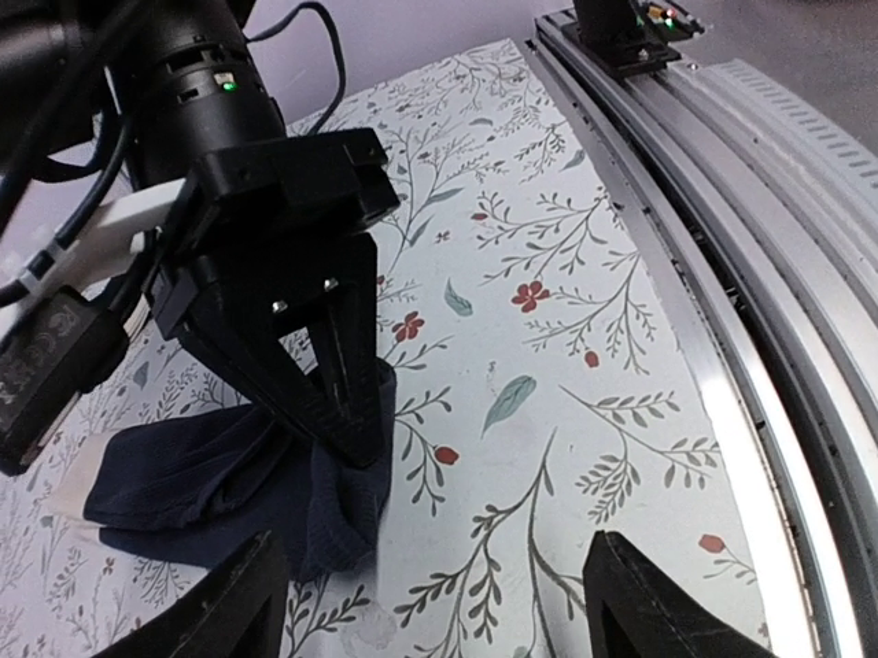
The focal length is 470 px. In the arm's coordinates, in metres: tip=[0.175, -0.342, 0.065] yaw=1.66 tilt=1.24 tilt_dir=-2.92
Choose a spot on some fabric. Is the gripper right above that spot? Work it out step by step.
Fabric: pixel (179, 490)
Spot straight below the gripper: (502, 599)
Gap right in the picture ~ -0.161 m
Gap up in the picture ~ 0.053 m
Picture right, in the arm's axes = (cos(yaw), sin(yaw)) = (cos(1.66), sin(1.66)) = (-0.089, 0.996)
Picture up, in the arm's axes = (-sin(yaw), cos(yaw)) = (-0.996, -0.089)
Move = gap right * picture right + gap up * picture up = -0.161 * (-0.089, 0.996) + 0.053 * (-0.996, -0.089) = (-0.038, -0.165) m
Target = tip + move = (0.175, -0.342) + (-0.038, -0.165) = (0.137, -0.507) m
Distance to move = sqrt((-0.038)**2 + (-0.165)**2) = 0.169 m
Lined up (within 0.02 m)? 0.169 >= 0.02, so no
